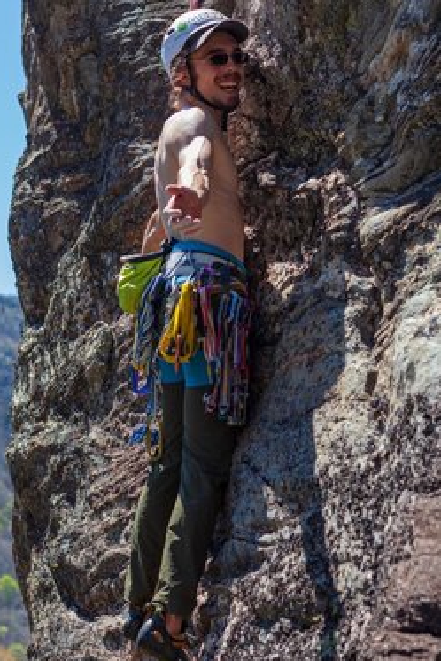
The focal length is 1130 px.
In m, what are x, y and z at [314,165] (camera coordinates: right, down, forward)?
(0.40, -0.70, 4.74)

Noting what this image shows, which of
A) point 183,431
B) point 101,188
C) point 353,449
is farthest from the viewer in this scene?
point 101,188

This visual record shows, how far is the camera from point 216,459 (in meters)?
4.56

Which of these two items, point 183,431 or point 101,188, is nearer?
point 183,431

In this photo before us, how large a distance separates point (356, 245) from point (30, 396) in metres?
3.03

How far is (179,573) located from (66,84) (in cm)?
343

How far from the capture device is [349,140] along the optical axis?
4343mm

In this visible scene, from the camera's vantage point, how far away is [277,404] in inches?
176

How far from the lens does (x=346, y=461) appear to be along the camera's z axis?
154 inches

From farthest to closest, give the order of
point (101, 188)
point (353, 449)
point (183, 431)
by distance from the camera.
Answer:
point (101, 188)
point (183, 431)
point (353, 449)

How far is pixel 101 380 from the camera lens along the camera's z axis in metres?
6.07

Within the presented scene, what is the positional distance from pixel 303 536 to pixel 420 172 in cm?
135

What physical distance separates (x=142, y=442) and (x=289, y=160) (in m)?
1.60

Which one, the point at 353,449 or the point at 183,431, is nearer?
the point at 353,449

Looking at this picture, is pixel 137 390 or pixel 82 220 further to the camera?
pixel 82 220

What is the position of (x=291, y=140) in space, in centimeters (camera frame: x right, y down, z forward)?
(31, -82, 486)

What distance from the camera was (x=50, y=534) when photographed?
6260mm

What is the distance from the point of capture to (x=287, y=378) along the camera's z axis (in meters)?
4.46

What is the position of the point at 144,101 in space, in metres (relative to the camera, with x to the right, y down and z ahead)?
(-0.41, -1.23, 6.04)

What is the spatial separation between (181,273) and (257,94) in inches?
38.9

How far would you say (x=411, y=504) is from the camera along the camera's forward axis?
3.35 meters

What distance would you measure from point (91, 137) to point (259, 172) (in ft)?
6.34

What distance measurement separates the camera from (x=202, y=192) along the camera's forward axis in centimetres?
422
